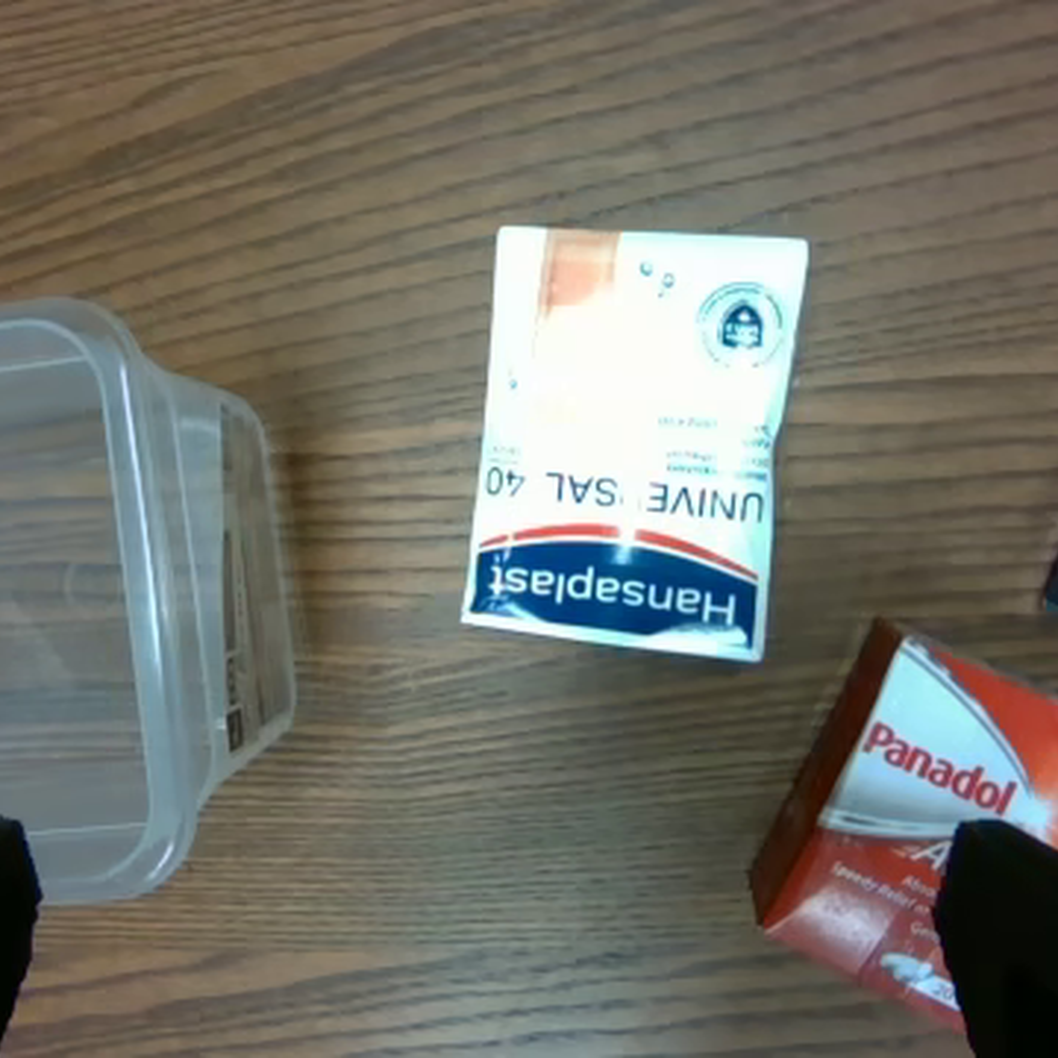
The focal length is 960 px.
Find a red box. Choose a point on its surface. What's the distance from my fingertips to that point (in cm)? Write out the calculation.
Where the fingertips would meet: pixel (471, 875), depth ~ 9.5 cm
Red box: pixel (947, 747), depth ~ 23.9 cm
Ahead = object depth - fingertip depth = 23.9 - 9.5 = 14.4 cm
Right of the fingertips ~ 12.0 cm
Down from the fingertips ~ 2.1 cm
Straight-line distance = sqrt(ahead**2 + right**2 + down**2) = sqrt(14.4**2 + 12.0**2 + 2.1**2) = 18.9 cm
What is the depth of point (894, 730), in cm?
24.1
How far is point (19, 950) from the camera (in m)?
0.094
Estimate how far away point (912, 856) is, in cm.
24.0
